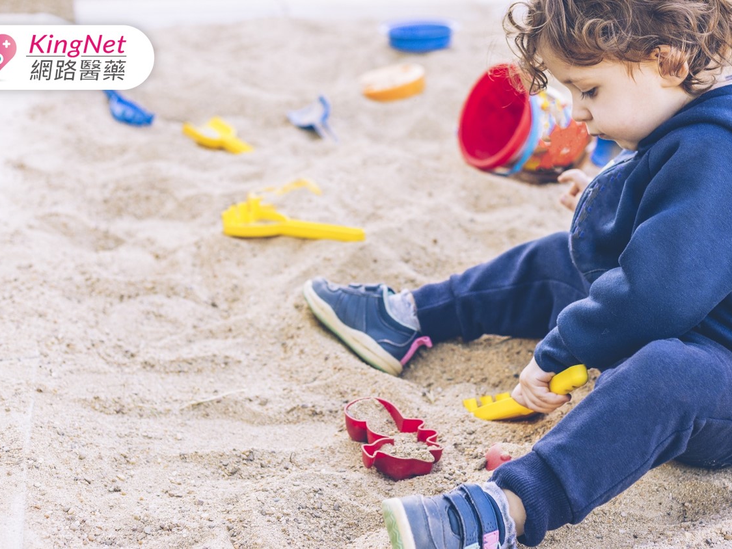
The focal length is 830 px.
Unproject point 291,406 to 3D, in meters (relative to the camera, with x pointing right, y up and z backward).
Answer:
(-0.14, -0.25, -1.60)

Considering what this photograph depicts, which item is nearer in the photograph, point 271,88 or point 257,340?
point 257,340

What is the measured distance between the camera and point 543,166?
2457 mm

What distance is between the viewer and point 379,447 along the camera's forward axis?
4.66 ft

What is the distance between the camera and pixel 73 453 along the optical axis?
4.55 feet

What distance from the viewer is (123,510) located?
4.19 feet

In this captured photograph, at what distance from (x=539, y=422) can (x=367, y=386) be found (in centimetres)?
35

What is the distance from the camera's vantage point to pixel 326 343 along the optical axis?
70.6 inches

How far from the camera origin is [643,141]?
4.35 feet

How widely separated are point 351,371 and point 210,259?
65 centimetres

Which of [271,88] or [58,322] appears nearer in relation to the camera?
[58,322]

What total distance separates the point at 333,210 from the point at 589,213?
971 millimetres

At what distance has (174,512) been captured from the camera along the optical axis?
128 centimetres

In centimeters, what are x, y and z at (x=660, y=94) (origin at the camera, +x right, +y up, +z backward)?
(47, 28, -130)

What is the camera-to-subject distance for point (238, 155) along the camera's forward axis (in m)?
2.79

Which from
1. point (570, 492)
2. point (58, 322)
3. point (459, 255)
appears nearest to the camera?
point (570, 492)

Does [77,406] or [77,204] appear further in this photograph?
[77,204]

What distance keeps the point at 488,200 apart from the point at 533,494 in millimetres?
1383

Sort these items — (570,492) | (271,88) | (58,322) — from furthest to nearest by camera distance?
(271,88), (58,322), (570,492)

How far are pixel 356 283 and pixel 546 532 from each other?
0.78 m

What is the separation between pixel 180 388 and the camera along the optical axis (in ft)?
5.43

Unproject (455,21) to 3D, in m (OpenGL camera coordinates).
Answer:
(0.44, 1.25, -4.10)

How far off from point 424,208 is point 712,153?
1.17 m
